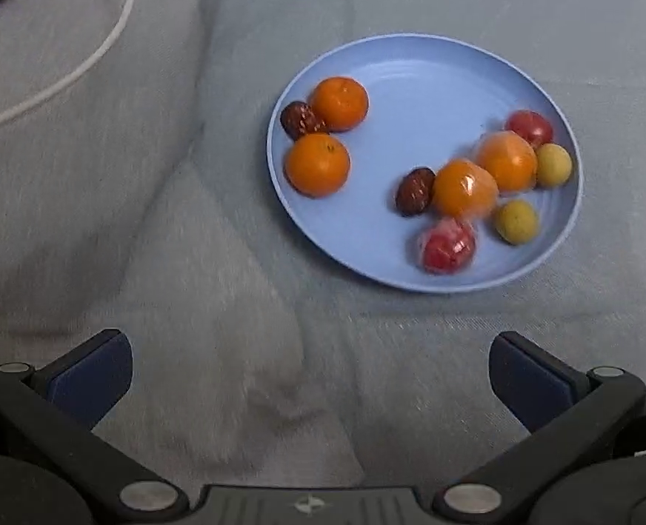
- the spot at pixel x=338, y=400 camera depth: 28 cm
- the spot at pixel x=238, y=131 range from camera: 35 cm
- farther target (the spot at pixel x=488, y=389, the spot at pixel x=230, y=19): The spot at pixel x=230, y=19
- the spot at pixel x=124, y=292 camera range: 24 cm
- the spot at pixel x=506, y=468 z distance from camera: 7 cm
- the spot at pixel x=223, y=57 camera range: 39 cm
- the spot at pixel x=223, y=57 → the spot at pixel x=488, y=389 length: 29 cm
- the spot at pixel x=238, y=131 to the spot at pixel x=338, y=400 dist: 19 cm
